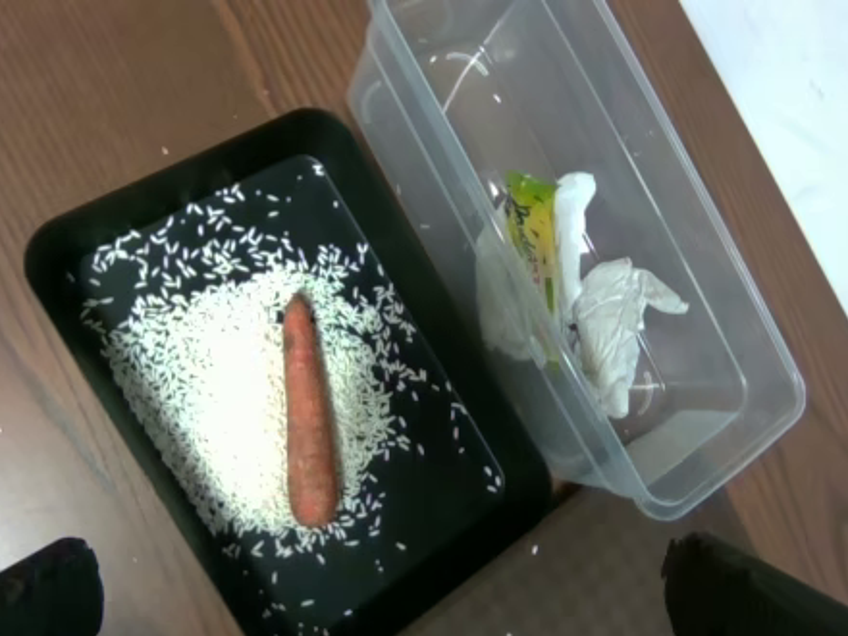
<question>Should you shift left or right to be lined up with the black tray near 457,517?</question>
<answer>right</answer>
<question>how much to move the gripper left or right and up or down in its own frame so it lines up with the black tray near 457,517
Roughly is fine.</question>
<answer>2 inches to the right, 8 inches down</answer>
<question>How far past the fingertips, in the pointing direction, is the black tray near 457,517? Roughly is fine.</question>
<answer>approx. 9 inches</answer>
